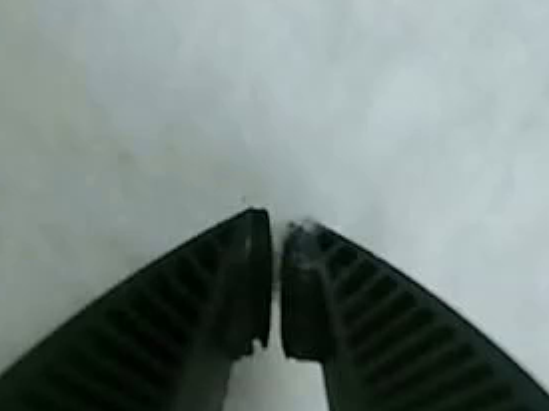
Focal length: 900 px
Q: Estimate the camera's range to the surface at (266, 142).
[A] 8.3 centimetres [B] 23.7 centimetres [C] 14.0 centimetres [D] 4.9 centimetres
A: C
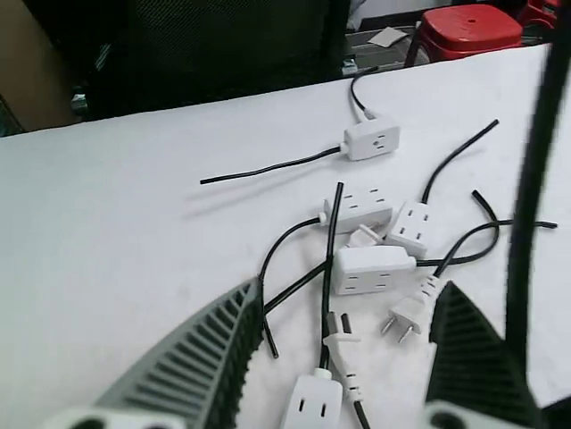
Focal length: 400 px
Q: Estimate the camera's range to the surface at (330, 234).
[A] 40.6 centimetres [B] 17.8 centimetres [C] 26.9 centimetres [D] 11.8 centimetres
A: C
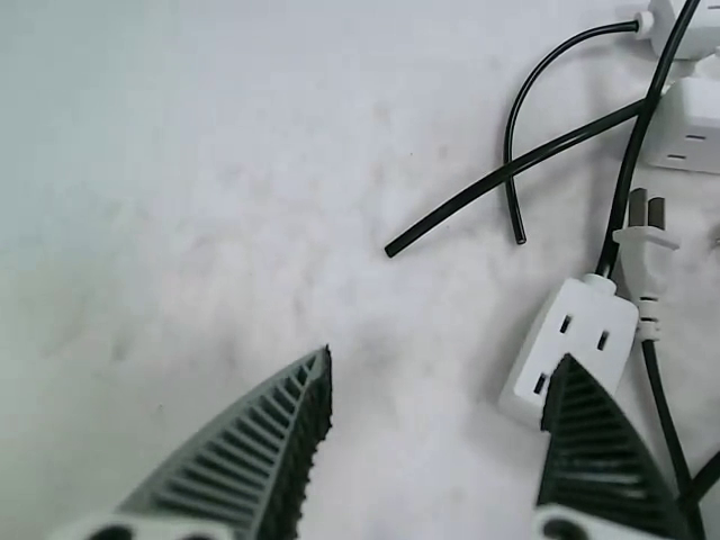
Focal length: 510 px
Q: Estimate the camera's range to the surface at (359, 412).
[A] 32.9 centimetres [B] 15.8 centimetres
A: B
